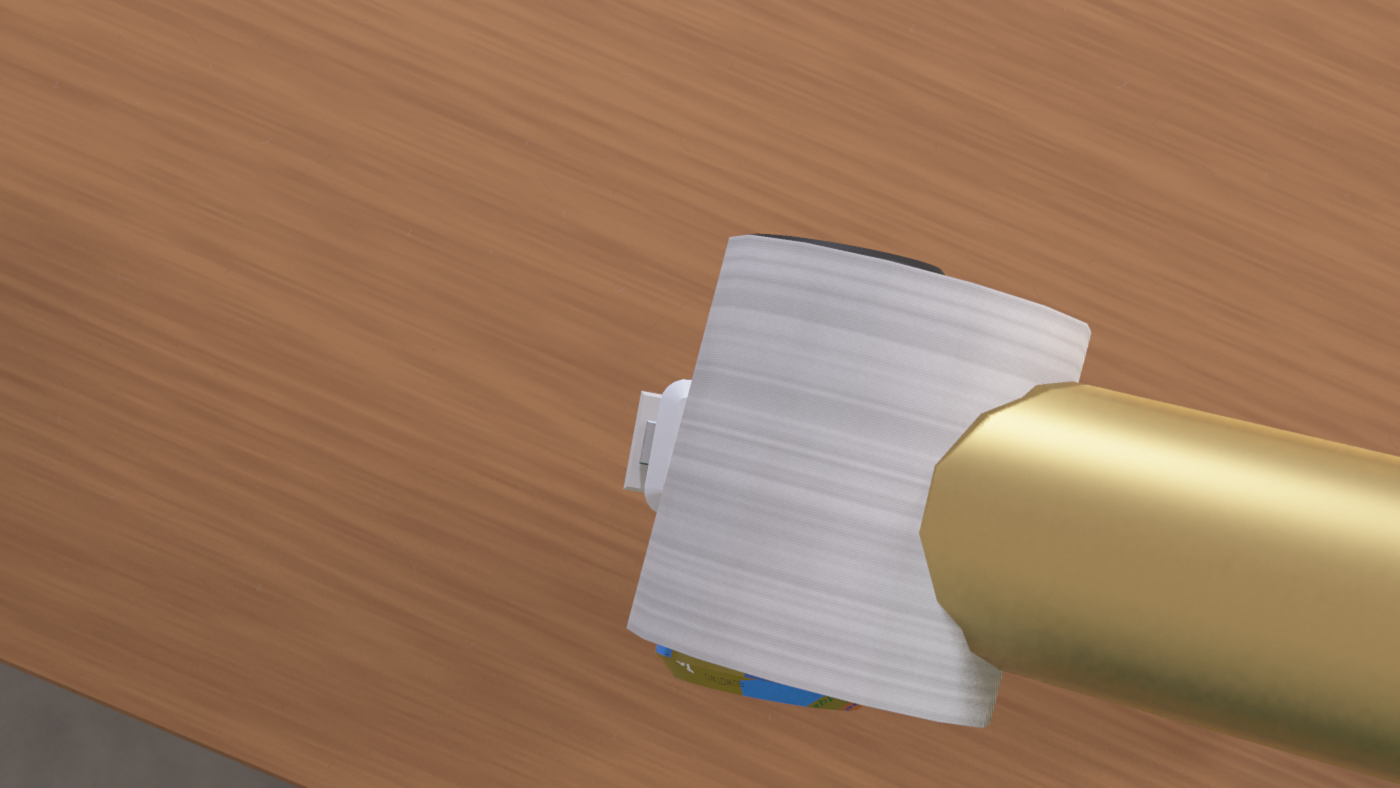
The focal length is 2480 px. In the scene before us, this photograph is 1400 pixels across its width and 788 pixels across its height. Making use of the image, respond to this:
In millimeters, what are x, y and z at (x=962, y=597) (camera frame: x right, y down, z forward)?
(53, 41, 500)

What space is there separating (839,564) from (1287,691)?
9.0cm

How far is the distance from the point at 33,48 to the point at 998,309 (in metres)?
0.649

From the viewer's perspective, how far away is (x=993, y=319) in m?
0.503

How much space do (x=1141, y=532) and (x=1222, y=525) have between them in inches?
0.61

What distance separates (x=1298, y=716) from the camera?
475 millimetres

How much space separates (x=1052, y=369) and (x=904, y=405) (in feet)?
0.119

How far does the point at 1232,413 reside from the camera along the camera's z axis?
1038mm

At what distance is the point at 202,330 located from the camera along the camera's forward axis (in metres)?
1.037

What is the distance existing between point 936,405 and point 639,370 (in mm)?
544

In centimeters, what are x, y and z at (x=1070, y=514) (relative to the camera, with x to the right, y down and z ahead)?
(7.3, 2.4, 48.7)

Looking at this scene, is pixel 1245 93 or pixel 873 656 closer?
pixel 873 656

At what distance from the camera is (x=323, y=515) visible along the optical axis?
40.77 inches

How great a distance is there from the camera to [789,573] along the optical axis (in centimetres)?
49.9

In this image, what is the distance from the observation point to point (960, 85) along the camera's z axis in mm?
1041

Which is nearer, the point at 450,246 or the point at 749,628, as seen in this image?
the point at 749,628

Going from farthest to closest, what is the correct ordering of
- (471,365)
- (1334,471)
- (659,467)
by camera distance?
(471,365)
(659,467)
(1334,471)

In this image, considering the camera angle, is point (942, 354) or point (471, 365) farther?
point (471, 365)

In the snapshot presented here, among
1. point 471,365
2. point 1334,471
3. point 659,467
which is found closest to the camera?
point 1334,471

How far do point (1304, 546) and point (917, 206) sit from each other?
581mm

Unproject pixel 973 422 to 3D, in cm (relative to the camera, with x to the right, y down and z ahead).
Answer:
(5.5, 0.6, 50.3)

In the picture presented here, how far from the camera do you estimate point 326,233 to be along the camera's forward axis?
3.408 ft

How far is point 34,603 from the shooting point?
3.393 feet
